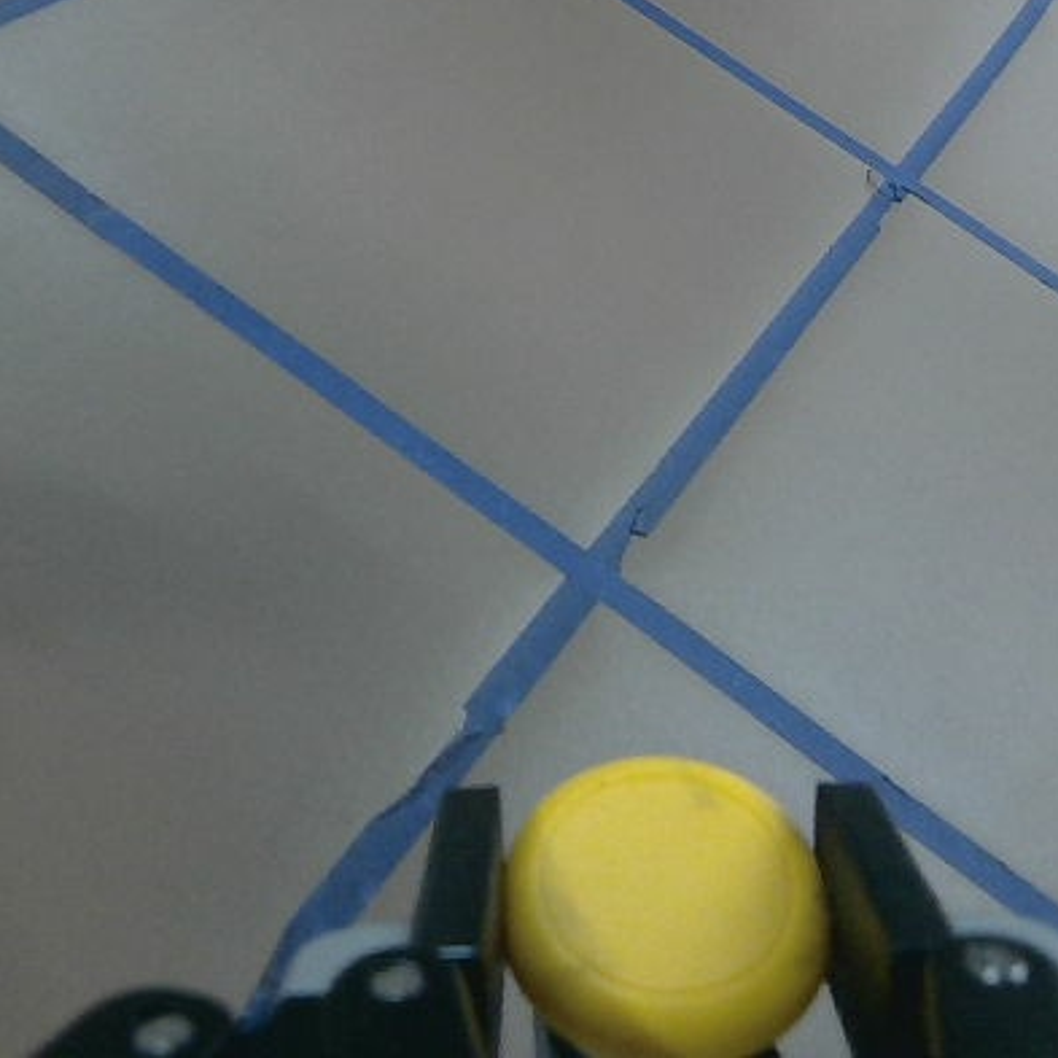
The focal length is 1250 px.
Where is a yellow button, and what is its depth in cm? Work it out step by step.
Location: (660, 884)
Edges: (507, 908), (822, 908)
Apparent size = 822 - 507 = 315 px
True size: about 3.5 cm
Depth = focal length * true size / apparent size = 1250 * 3.5 / 315 = 13.9 cm
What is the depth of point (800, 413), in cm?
37.1
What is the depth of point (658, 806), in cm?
14.8
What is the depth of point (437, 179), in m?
0.381
